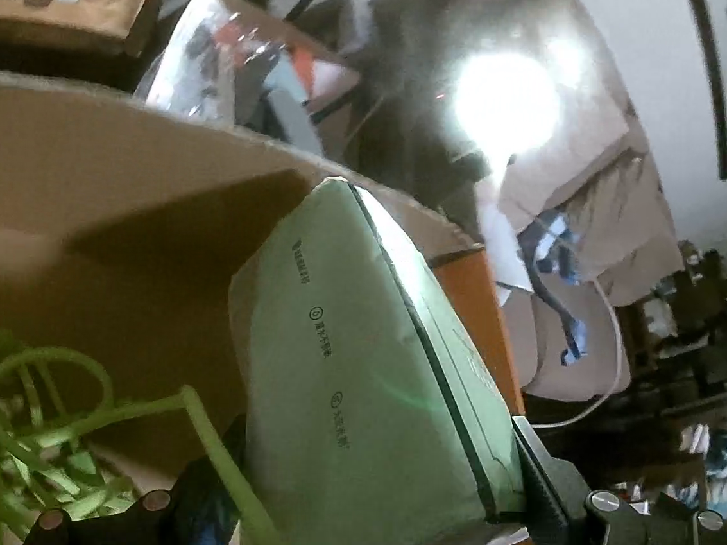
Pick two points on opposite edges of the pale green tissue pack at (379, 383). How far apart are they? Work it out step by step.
Real span ≈ 6.7 cm
Edge pixels: (247, 401), (486, 370)
Span in the image = √((486 − 247)² + (401 − 370)²) = 241 px
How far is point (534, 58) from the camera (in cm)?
63.2
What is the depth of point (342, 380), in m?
0.094
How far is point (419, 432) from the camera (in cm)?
7.9
